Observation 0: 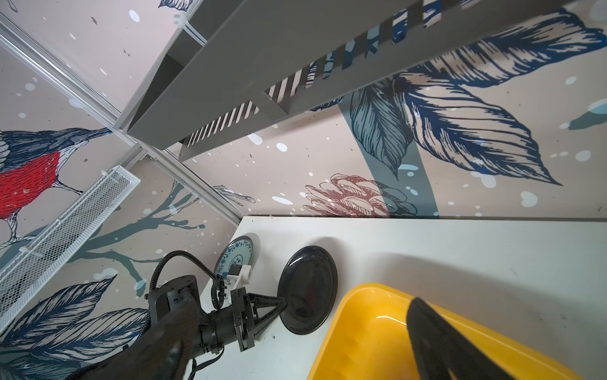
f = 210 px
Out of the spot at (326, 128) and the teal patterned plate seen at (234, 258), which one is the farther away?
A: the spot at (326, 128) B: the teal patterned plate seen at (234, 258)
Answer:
B: the teal patterned plate seen at (234, 258)
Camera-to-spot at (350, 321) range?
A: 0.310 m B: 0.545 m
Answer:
A: 0.310 m
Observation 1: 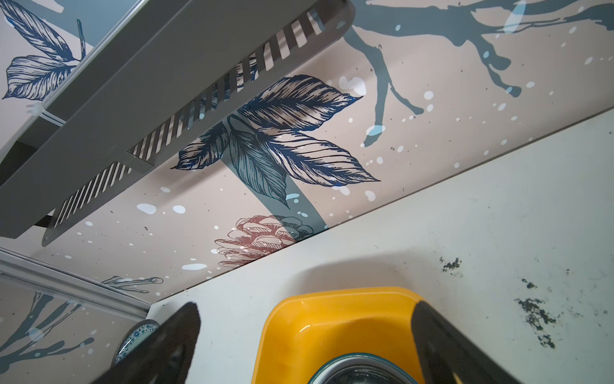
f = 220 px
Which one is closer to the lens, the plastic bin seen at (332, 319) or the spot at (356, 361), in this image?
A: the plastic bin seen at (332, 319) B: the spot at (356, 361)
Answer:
B: the spot at (356, 361)
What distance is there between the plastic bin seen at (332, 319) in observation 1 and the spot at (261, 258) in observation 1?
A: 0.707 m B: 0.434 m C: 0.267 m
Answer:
C: 0.267 m
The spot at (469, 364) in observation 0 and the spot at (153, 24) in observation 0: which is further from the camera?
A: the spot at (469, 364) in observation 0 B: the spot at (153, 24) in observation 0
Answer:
B: the spot at (153, 24) in observation 0
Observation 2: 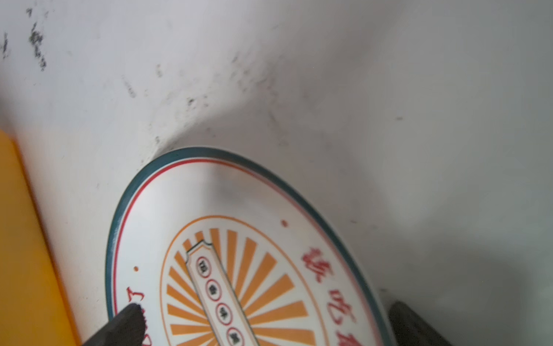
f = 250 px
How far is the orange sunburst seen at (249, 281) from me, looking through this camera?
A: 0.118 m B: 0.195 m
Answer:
A: 0.118 m
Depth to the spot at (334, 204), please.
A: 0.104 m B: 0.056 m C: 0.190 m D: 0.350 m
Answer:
A: 0.104 m
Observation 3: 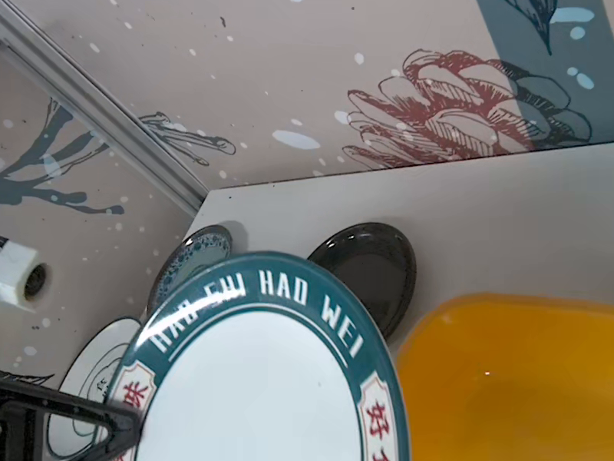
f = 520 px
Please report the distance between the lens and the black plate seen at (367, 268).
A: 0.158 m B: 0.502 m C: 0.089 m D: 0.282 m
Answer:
B: 0.502 m
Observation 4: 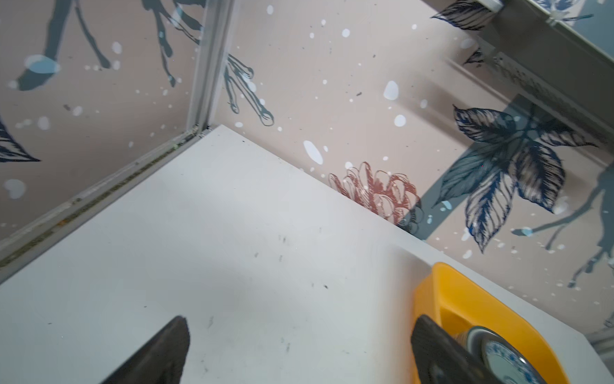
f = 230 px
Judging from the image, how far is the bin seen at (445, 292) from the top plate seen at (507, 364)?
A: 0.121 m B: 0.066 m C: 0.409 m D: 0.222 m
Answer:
A: 0.121 m
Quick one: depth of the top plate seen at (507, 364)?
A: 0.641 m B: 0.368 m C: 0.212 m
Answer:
B: 0.368 m
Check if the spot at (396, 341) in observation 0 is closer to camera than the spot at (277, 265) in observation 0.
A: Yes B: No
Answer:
A: Yes
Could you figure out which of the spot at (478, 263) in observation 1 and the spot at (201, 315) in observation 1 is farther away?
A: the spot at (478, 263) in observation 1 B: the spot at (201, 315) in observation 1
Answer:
B: the spot at (201, 315) in observation 1
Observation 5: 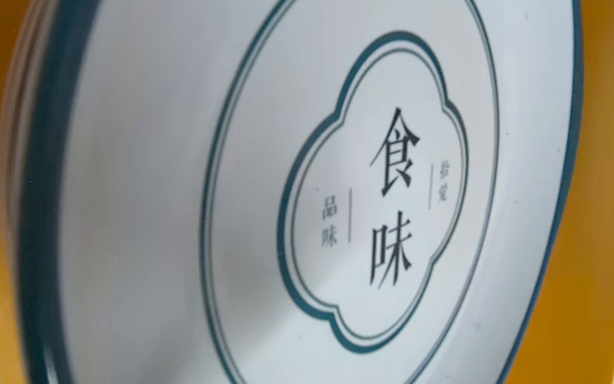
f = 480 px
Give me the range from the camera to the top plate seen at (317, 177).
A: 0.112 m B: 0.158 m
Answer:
A: 0.112 m
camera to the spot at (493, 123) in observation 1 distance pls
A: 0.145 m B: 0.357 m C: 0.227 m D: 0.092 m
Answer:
B: 0.357 m
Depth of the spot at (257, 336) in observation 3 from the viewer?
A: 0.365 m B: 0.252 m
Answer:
B: 0.252 m
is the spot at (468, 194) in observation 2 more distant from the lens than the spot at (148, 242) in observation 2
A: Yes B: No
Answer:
B: No
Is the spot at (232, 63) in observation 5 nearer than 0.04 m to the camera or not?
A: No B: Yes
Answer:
A: No
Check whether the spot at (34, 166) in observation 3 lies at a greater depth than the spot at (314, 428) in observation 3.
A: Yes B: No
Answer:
A: Yes
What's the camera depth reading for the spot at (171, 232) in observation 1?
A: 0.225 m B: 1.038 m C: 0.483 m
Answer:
C: 0.483 m
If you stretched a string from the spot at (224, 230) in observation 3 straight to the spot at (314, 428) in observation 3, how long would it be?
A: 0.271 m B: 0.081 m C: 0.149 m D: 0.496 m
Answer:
D: 0.496 m
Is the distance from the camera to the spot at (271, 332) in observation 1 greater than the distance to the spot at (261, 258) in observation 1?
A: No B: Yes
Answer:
A: No
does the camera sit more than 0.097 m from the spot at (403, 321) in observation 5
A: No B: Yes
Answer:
B: Yes
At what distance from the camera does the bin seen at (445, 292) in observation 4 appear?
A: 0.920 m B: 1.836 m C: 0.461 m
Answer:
C: 0.461 m
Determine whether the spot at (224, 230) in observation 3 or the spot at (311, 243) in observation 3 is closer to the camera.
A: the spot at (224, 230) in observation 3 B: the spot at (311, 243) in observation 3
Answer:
B: the spot at (311, 243) in observation 3
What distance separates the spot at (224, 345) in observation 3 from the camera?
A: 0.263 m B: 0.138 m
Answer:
A: 0.263 m
